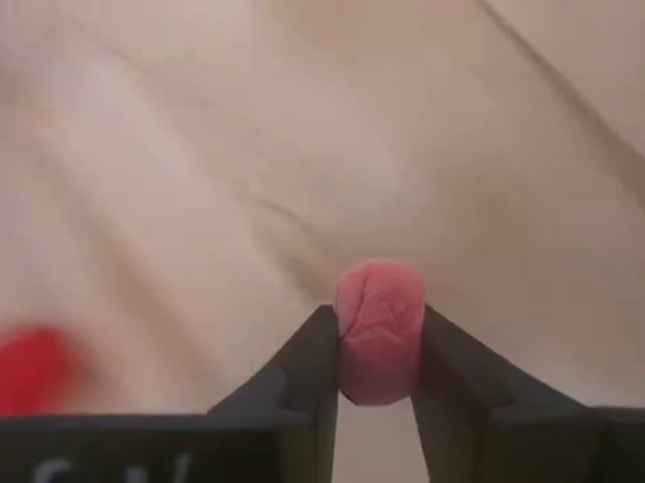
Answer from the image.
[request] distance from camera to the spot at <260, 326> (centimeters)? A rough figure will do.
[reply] Depth: 14 cm.
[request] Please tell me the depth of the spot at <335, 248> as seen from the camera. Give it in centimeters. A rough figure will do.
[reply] Depth: 13 cm.
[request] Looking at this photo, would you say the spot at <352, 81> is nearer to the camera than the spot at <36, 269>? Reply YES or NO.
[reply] YES
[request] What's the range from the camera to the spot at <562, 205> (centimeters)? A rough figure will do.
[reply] 11 cm, roughly.
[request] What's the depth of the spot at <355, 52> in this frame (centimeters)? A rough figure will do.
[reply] Approximately 13 cm.
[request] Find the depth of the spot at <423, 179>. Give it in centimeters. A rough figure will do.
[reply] Looks like 12 cm.
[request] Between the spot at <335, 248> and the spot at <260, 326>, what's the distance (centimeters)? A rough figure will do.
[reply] The distance is about 4 cm.
